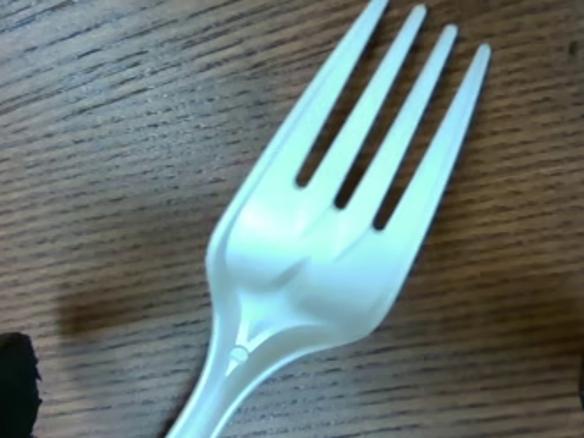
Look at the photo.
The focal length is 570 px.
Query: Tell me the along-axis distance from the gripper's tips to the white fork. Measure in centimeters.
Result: approx. 0.8 cm
